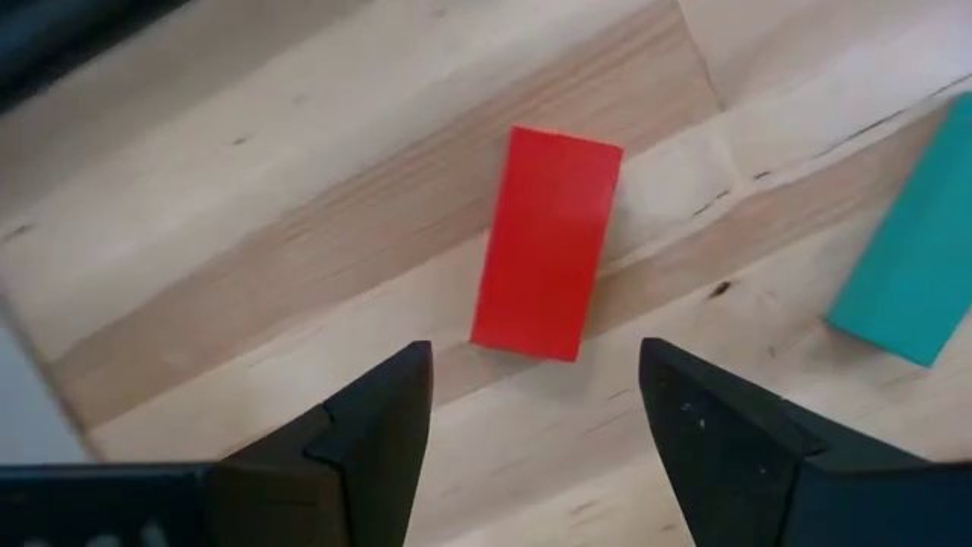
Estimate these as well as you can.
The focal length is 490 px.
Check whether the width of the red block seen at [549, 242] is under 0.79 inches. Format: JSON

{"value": false}

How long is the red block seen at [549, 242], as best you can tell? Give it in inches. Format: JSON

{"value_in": 2.4}

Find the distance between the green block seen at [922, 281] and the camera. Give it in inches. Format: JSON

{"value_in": 5.5}

